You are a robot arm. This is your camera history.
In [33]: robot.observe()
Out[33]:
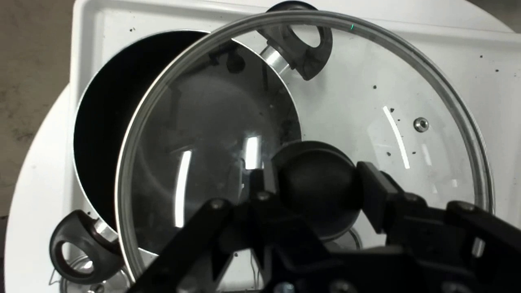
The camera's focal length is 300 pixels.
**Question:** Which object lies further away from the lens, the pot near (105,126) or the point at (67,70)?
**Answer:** the point at (67,70)

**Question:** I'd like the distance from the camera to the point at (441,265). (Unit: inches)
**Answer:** 3.2 inches

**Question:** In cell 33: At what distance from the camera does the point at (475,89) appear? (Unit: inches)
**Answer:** 16.2 inches

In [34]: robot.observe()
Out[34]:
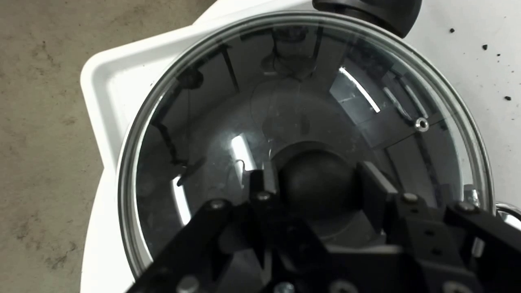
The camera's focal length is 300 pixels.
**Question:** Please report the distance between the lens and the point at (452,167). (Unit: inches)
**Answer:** 7.7 inches

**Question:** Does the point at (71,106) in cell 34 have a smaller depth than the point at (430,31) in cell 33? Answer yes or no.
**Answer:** no

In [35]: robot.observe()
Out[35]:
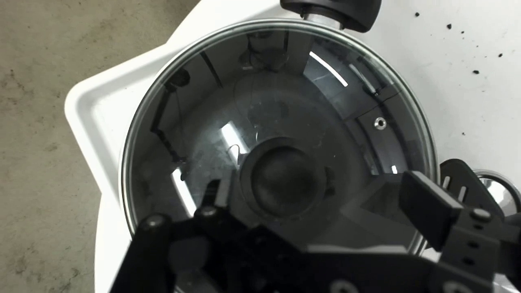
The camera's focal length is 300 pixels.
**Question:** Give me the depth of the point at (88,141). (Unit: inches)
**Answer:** 12.4 inches

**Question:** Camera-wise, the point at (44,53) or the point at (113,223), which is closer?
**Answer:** the point at (113,223)

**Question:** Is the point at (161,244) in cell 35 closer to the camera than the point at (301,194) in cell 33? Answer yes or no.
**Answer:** yes

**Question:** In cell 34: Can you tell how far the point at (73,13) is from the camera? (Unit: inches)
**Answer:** 42.3 inches

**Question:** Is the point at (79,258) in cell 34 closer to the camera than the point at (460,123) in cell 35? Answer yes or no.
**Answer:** no

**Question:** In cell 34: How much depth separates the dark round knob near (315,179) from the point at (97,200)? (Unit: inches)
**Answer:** 7.3 inches

